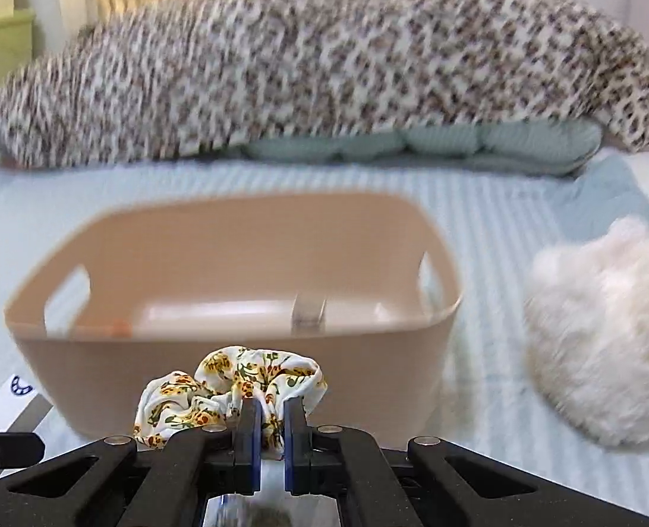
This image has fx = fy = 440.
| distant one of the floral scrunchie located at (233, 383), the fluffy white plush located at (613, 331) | fluffy white plush |
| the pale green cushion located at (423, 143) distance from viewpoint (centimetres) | 78.9 |
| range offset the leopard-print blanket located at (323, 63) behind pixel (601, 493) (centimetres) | 46.0 |
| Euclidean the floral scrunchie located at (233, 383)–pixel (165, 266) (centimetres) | 30.8 |
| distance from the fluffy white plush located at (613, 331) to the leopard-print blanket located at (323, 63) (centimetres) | 60.8 |
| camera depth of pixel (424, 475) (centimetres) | 7.9 |
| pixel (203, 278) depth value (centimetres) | 41.7 |
